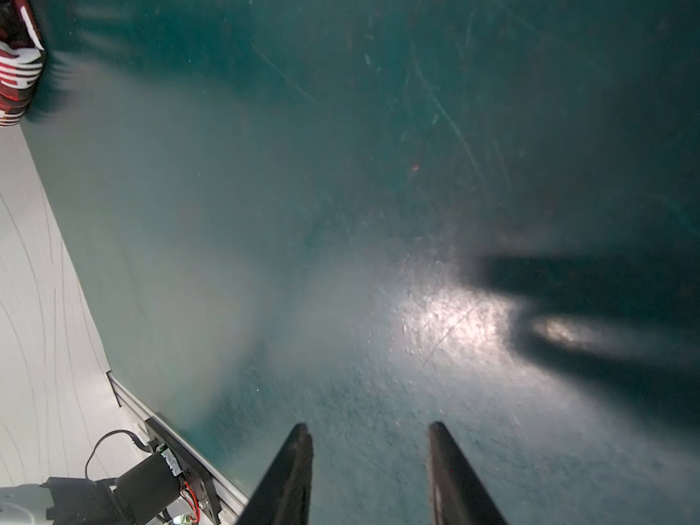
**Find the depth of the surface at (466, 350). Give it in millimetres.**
About 119 millimetres.

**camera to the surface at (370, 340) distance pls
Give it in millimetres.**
I'd say 151 millimetres.

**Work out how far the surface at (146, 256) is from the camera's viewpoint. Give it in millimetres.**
About 318 millimetres from the camera.

